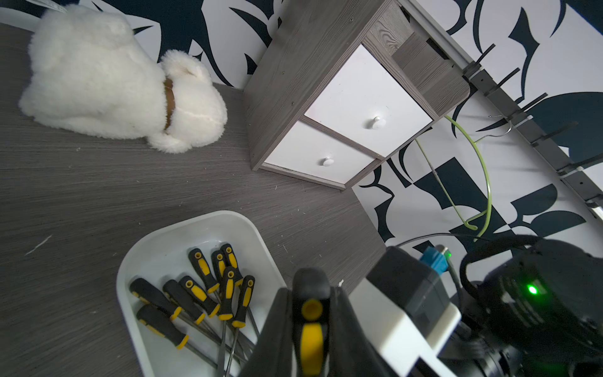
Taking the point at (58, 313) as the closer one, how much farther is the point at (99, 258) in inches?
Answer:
1.5
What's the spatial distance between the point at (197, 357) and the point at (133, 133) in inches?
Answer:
11.5
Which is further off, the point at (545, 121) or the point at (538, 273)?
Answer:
point at (545, 121)
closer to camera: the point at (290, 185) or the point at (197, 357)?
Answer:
point at (197, 357)
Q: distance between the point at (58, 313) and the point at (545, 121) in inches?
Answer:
34.5
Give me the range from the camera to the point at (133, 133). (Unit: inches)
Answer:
12.1
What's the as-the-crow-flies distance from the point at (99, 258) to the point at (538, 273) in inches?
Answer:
15.5
